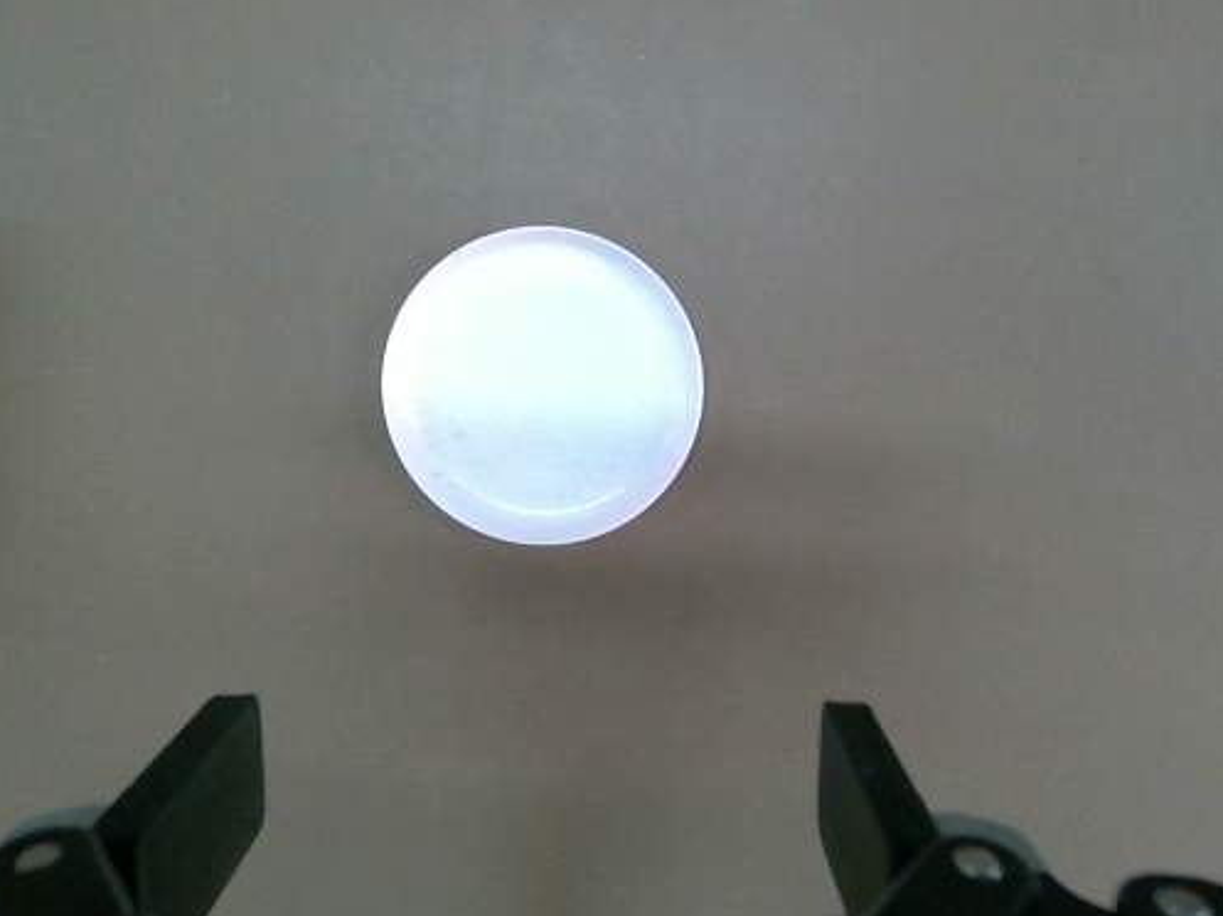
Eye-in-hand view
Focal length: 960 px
Is the width of the pale pink plate at x=545, y=387 above 10 in?
=> nope
